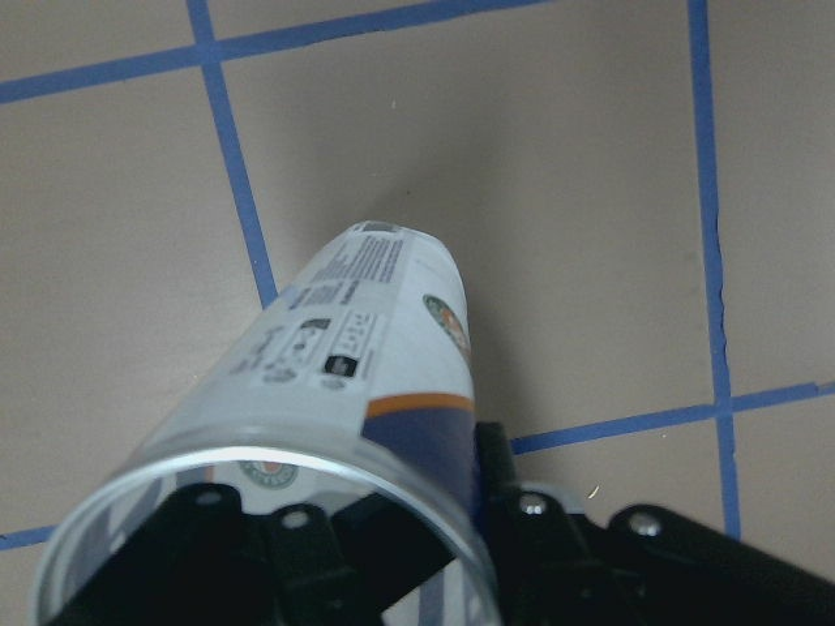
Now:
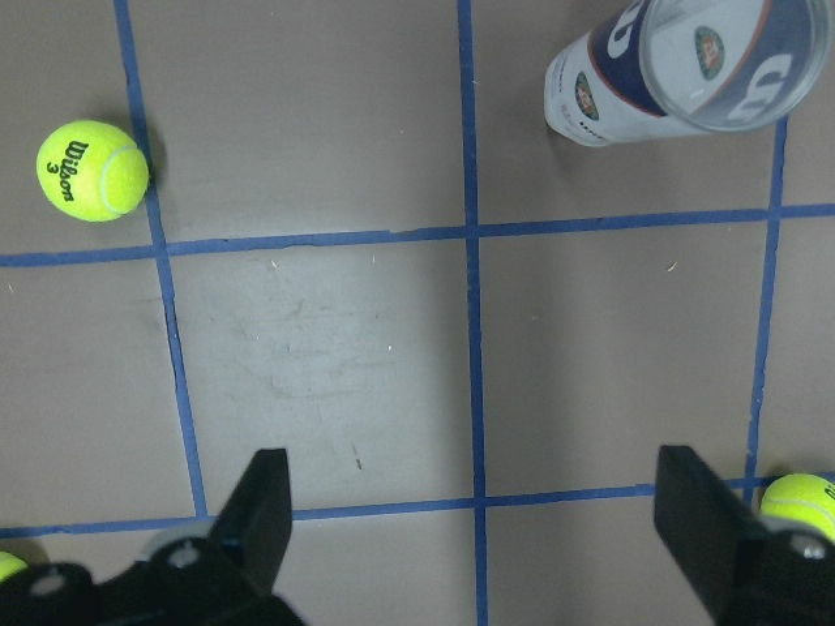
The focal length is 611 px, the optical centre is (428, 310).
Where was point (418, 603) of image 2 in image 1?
out of view
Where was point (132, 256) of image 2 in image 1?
out of view
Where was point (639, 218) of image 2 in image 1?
[538, 440]
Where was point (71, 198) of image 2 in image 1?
out of view
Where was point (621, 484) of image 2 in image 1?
out of view
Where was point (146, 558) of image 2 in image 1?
on the gripper
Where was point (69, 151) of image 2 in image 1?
out of view
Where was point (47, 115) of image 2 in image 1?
out of view
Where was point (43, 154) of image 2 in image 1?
out of view
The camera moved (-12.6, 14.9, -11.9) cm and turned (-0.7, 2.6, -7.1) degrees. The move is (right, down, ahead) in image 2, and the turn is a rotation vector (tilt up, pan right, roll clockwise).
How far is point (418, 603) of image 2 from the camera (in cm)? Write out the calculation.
In image 1: out of view, so can't triangulate
Depth by eye ≈ 55.4 cm
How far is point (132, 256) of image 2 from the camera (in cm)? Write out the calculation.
In image 1: out of view, so can't triangulate
Depth by eye ≈ 46.4 cm
